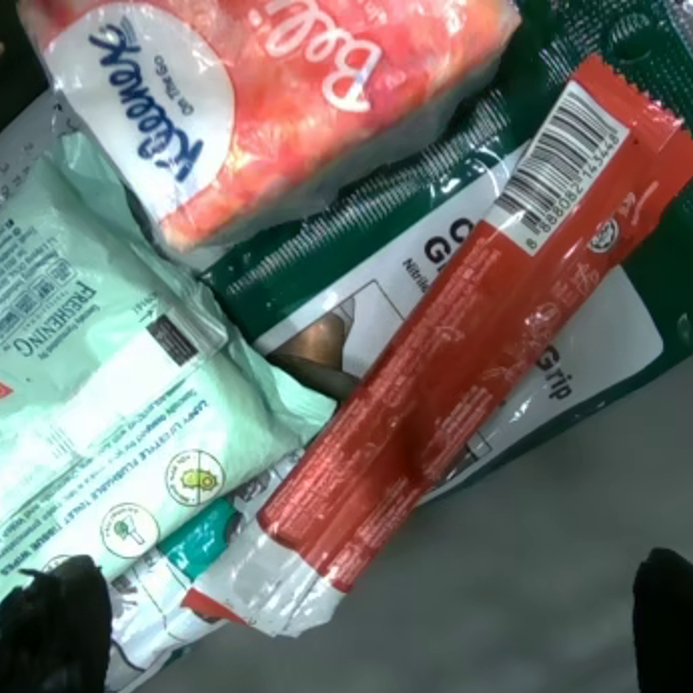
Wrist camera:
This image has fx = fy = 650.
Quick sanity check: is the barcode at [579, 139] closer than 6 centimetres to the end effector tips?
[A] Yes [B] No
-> B
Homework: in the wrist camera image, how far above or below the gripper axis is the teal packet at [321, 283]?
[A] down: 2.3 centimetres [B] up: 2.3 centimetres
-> B
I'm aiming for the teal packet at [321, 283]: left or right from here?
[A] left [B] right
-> A
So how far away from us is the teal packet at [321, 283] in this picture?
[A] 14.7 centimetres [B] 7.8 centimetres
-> A
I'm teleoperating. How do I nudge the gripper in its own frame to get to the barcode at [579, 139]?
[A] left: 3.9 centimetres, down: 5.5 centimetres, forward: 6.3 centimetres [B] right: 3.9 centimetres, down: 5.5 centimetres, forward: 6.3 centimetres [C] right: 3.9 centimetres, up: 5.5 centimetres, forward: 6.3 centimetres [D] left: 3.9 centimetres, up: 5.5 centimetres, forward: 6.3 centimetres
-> C
